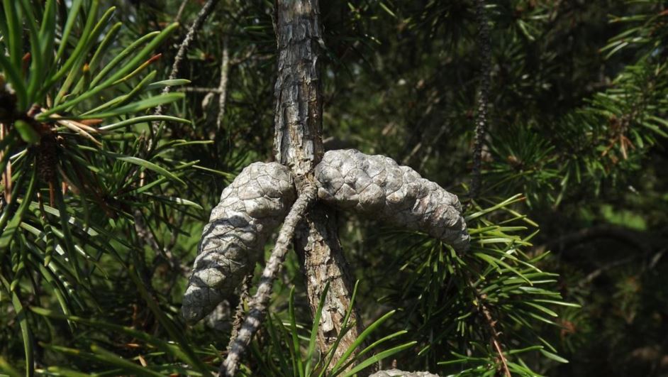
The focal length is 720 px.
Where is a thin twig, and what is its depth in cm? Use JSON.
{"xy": [223, 84], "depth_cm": 29.7}
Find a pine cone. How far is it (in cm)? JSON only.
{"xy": [237, 235], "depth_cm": 17.9}
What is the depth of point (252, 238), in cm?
18.1
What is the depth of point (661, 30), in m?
0.299
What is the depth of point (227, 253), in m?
0.178
